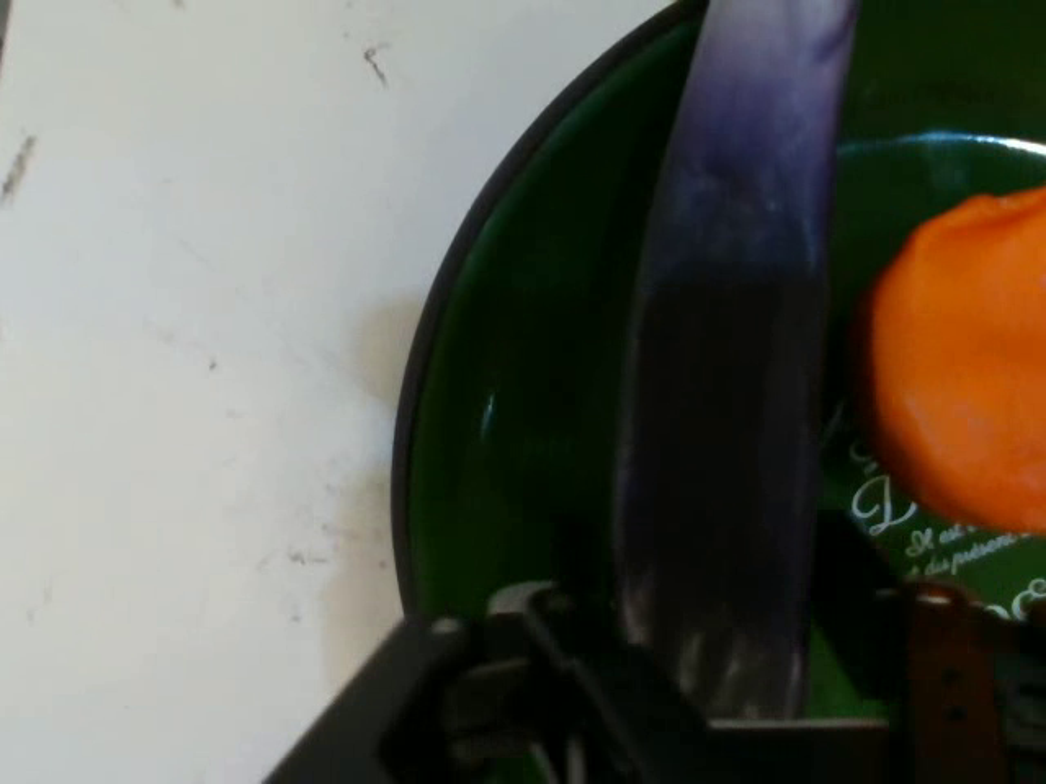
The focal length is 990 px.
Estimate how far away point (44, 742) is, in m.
0.25
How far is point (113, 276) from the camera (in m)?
0.25
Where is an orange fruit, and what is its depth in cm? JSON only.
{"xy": [965, 368], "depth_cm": 16.6}
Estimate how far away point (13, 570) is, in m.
0.25
